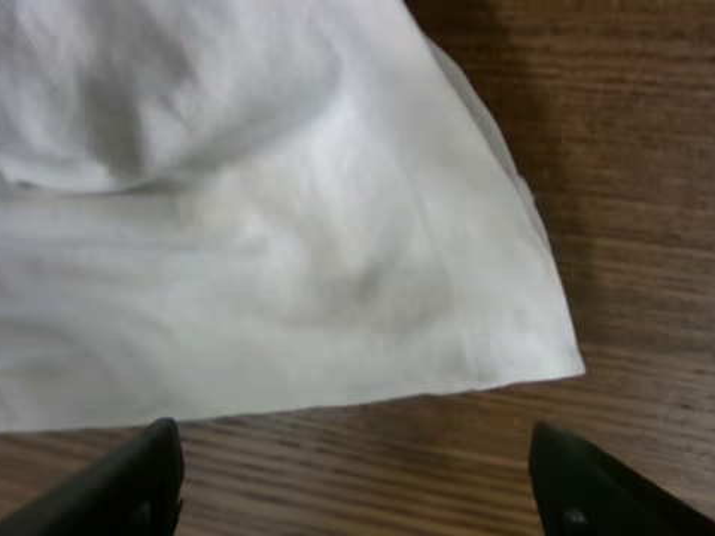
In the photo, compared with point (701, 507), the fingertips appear higher.
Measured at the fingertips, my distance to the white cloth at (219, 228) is 6 centimetres.
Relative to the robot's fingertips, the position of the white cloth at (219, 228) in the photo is higher.
